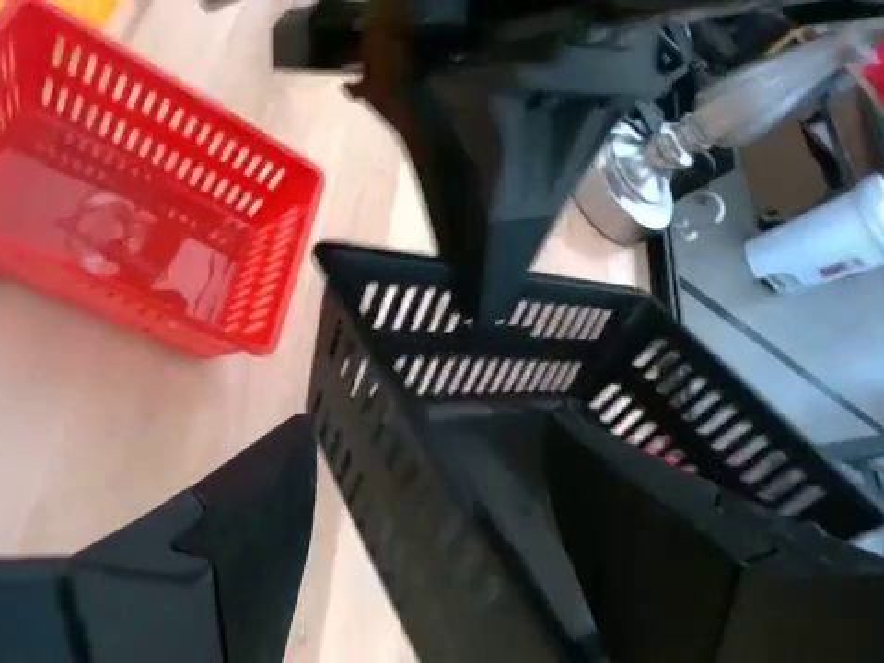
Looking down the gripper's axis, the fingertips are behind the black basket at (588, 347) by 121 mm.
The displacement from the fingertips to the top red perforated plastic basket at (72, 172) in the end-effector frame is 157 mm to the left, 29 mm up and 206 mm forward.
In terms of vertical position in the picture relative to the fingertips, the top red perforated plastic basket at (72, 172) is further up.
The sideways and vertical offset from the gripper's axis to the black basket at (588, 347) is 74 mm to the right and 29 mm down.
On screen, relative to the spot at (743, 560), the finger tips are higher.
